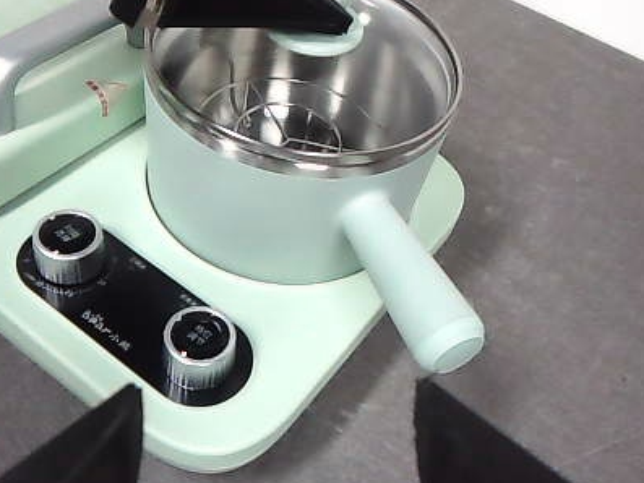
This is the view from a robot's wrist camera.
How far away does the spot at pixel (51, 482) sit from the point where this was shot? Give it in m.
0.09 meters
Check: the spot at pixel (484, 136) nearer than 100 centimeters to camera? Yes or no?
Yes
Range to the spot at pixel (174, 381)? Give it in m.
0.33 meters
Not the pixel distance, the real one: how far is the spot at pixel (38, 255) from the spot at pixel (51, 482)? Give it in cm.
28 centimeters
